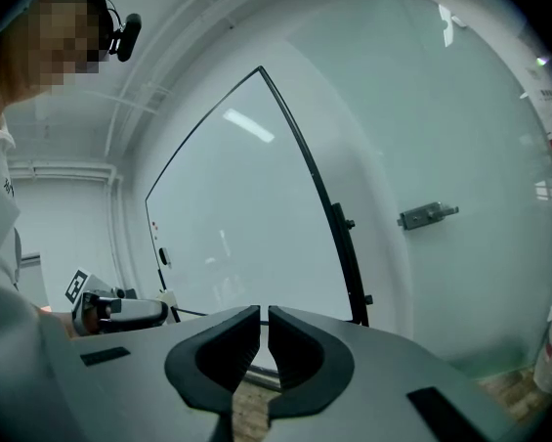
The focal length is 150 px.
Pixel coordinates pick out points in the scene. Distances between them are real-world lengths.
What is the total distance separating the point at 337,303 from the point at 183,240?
2.385ft

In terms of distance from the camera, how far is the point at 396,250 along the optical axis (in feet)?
1.770

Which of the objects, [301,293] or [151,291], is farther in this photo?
[151,291]

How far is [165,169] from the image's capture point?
72.6 centimetres

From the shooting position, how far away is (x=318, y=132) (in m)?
0.662

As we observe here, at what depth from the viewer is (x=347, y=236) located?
330 millimetres

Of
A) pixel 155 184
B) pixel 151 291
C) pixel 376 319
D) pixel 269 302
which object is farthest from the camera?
pixel 151 291

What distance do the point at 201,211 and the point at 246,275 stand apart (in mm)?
325

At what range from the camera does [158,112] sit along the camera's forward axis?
1.276 m

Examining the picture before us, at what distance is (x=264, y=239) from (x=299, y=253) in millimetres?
117

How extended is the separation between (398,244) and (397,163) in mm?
343

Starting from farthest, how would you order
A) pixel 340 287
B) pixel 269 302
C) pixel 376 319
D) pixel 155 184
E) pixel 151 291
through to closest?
pixel 151 291, pixel 155 184, pixel 376 319, pixel 269 302, pixel 340 287

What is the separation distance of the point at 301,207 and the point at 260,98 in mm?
393

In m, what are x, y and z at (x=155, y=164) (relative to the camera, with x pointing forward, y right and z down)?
(1.357, -1.373, -0.677)

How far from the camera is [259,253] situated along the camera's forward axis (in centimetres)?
45.3

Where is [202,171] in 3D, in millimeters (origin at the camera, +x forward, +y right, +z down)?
(559, -301, -209)

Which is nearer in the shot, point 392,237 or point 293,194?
point 293,194

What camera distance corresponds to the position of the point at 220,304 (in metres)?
0.567

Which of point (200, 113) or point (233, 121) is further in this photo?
point (200, 113)

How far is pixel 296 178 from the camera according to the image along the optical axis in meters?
0.384

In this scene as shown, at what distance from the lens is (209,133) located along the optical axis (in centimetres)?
53.0

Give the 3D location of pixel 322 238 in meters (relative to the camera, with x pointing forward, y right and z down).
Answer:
(0.361, 0.118, 0.042)

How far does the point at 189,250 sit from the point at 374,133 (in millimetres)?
1022
